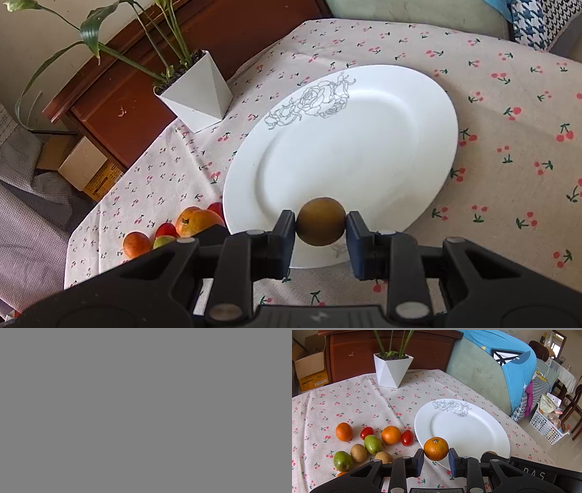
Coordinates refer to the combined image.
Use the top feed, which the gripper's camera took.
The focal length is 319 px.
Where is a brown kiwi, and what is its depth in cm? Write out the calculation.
Location: (321, 220)
Edges: (321, 197), (321, 246)
Size in the image = 246 − 197 = 49 px
Actual size ≈ 2.2 cm
Distance = focal length × actual size ÷ size in the image = 319 × 2.2 ÷ 49 = 14.3 cm
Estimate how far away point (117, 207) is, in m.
0.40
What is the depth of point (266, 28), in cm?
50.6
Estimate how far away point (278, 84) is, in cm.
41.5
